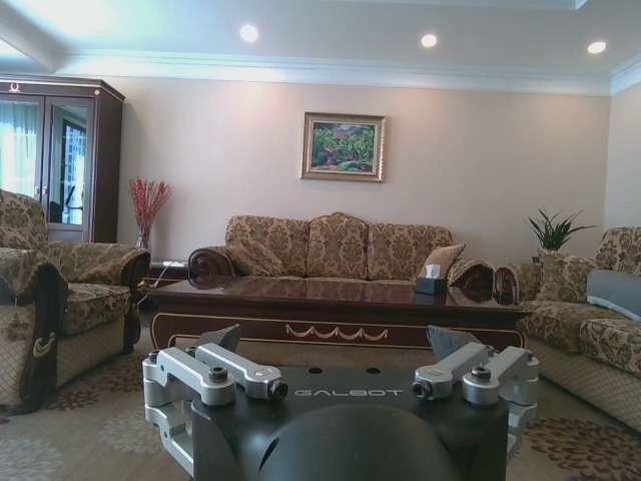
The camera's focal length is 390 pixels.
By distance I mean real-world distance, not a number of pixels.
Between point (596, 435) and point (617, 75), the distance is 3.61 metres.
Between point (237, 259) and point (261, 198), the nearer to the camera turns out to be point (237, 259).
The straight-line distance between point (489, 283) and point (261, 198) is 2.16 metres.
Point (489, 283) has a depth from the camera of 2.87 metres.
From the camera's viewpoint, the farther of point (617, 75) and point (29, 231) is point (617, 75).
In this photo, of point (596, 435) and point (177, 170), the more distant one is point (177, 170).
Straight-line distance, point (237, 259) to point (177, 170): 1.39 metres.
